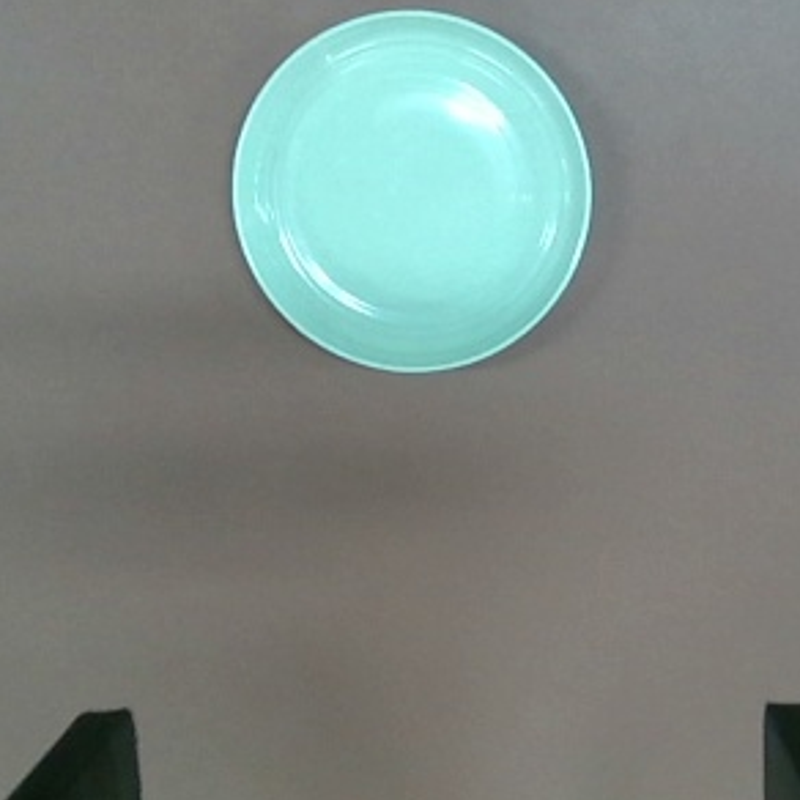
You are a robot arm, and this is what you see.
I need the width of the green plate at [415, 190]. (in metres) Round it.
0.20
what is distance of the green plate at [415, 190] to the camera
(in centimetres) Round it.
60
